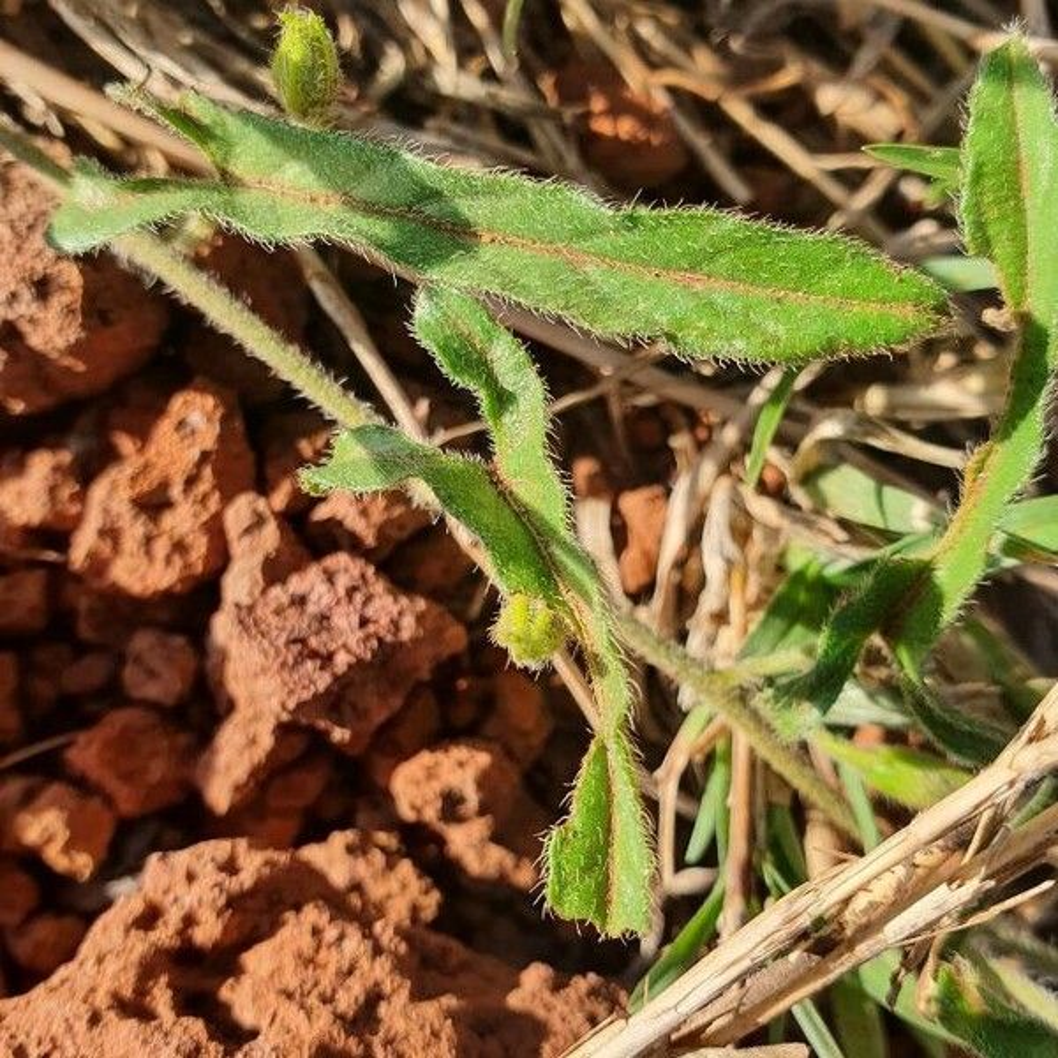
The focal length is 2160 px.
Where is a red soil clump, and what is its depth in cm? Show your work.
Pixel: (320, 667)
Edges: (200, 769), (418, 596)
Span in the image = √((418 - 200)² + (769 - 596)²) = 278 px
True span ≈ 1.8 cm
Depth = focal length · true span / span in the image = 2160 · 1.8 / 278 = 14.0 cm
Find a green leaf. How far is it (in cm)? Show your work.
Pixel: (531, 242)
Edges: (87, 178), (933, 320)
Span in the image = √((933 - 87)² + (320 - 178)²) = 858 px
True span ≈ 5.2 cm
Depth = focal length · true span / span in the image = 2160 · 5.2 / 858 = 13.1 cm
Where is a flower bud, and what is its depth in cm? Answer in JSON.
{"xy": [528, 630], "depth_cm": 12.3}
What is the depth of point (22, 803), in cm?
13.9
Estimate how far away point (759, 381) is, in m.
0.156
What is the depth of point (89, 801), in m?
0.139
